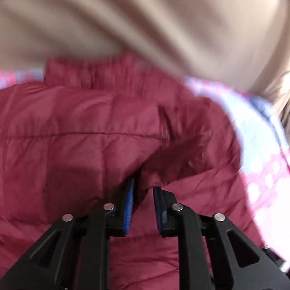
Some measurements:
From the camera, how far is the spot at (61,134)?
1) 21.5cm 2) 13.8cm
2
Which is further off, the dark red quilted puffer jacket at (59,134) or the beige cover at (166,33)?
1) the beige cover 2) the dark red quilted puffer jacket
1
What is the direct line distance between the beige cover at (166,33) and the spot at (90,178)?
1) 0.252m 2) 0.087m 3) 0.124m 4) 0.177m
1
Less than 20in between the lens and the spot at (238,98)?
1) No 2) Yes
2
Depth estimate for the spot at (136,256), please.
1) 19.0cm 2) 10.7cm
2
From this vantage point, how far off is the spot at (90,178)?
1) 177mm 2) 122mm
2
